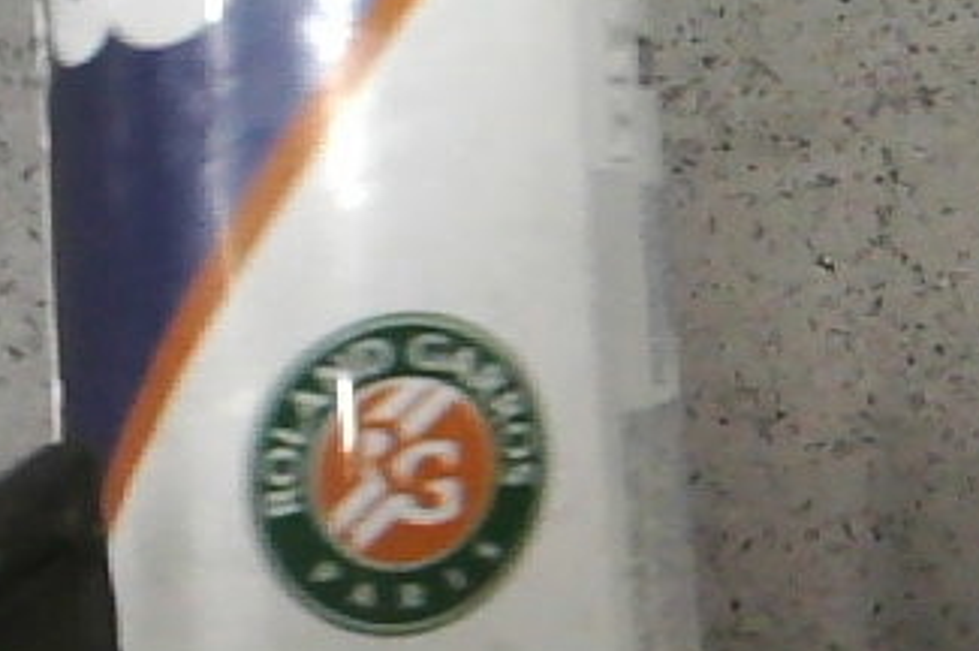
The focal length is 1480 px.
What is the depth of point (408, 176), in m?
0.12
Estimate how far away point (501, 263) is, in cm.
12.2
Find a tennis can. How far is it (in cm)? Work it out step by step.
Pixel: (347, 194)
Opposite edges: (54, 221), (656, 200)
Size in pixels = √((656 - 54)² + (221 - 200)²) = 602 px
True size ≈ 5.2 cm
Distance from the camera = focal length × true size / size in pixels = 1480 × 5.2 / 602 = 12.8 cm
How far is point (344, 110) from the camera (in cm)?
11.8
